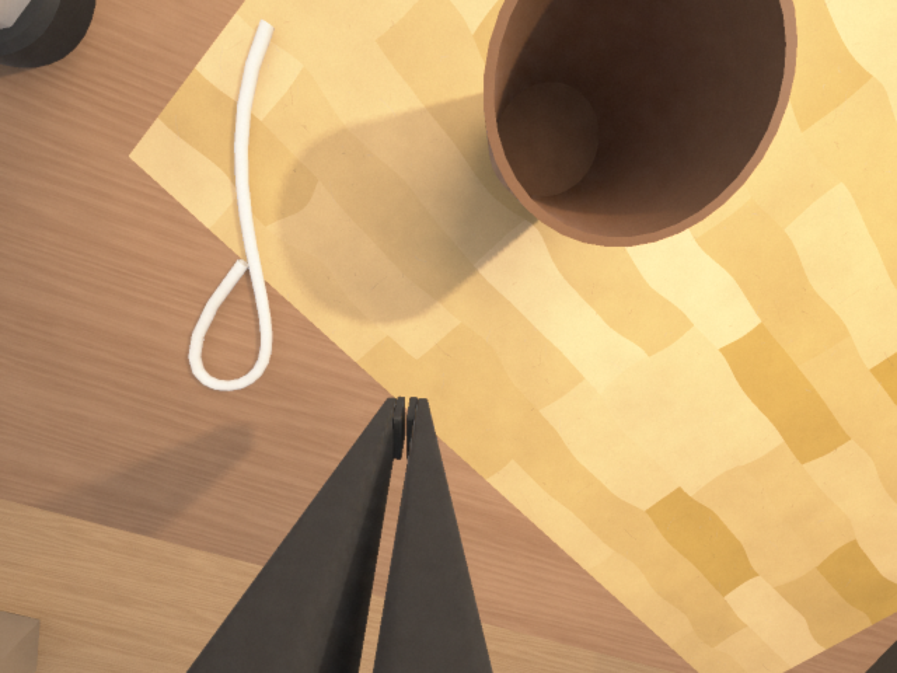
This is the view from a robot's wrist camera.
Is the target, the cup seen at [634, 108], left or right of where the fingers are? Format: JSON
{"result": "right"}
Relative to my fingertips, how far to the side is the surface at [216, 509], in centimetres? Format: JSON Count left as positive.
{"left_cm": 15}
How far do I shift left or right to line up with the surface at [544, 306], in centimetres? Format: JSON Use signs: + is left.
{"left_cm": -7}
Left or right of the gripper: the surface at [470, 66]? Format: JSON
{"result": "right"}
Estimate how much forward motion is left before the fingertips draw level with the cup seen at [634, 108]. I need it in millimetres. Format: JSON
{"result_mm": 77}
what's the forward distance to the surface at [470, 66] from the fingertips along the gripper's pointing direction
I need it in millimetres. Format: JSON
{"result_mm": 113}
